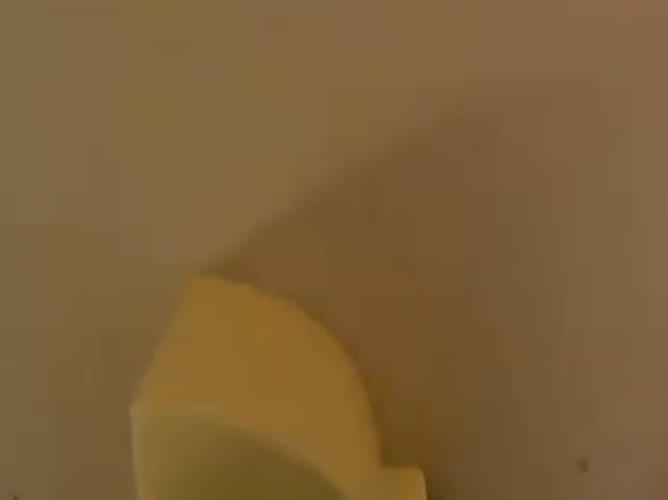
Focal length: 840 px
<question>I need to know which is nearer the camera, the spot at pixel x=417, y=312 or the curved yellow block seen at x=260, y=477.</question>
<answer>The curved yellow block seen at x=260, y=477.</answer>
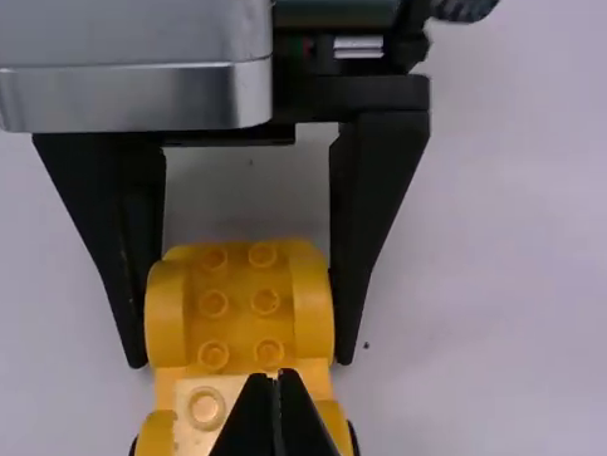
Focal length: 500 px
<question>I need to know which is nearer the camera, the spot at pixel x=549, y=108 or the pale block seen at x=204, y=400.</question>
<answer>The pale block seen at x=204, y=400.</answer>
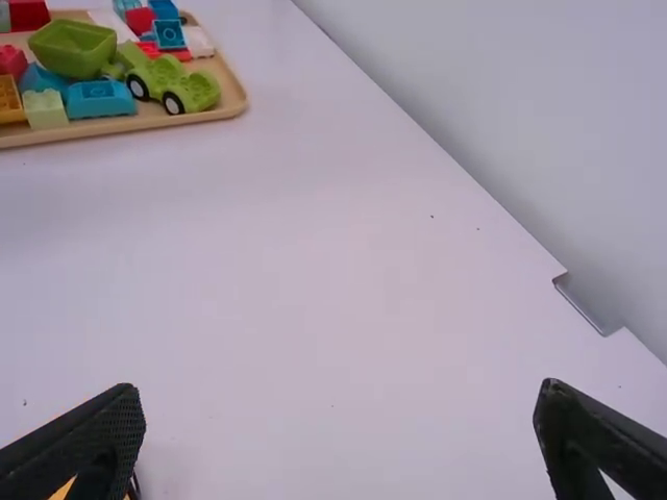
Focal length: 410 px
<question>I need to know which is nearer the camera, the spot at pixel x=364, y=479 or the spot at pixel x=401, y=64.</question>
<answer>The spot at pixel x=364, y=479.</answer>
